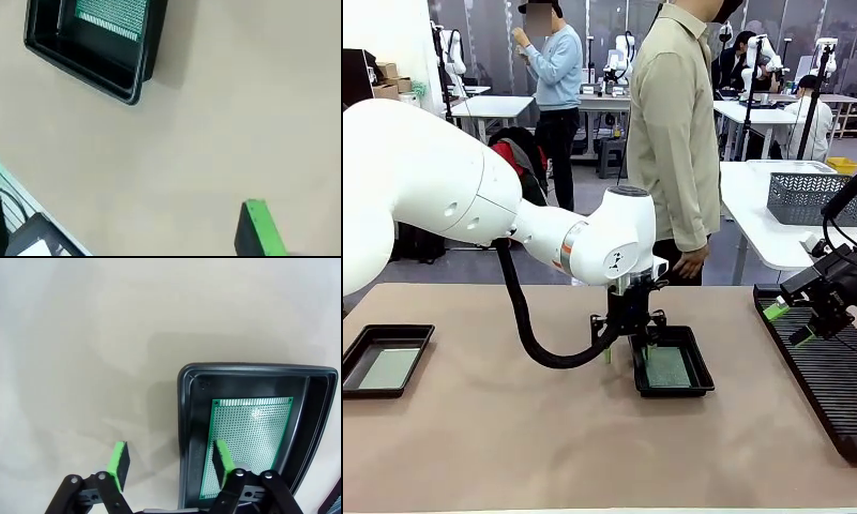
[request] Distance of the point at (x=267, y=246) from the lens, in meters?
[reply] 0.11
[request] Please give distance of the point at (x=238, y=199) from the point at (x=166, y=110). Measure in meters.
[reply] 0.08
[request] What's the distance to the point at (x=110, y=22) from the camera position, in meters?
[reply] 0.33
[request] Relative to the camera, is the point at (x=238, y=199) farther off than the point at (x=84, y=36)? Answer yes or no.
[reply] no
[request] Depth order question: does the point at (x=194, y=36) come after the point at (x=100, y=10) going away from the camera? Answer yes or no.
[reply] no
